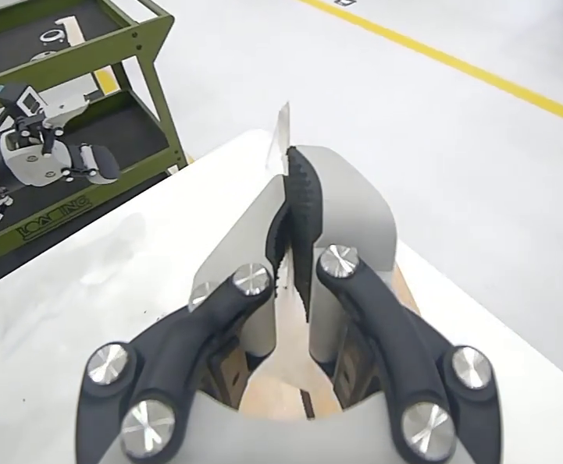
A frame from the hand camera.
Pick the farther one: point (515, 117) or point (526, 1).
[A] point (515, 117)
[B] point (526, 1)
B
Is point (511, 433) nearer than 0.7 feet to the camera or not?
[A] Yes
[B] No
B
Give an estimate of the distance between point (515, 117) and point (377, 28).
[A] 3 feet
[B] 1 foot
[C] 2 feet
A
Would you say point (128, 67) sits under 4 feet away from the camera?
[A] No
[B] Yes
A
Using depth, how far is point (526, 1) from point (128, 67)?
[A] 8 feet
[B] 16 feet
A
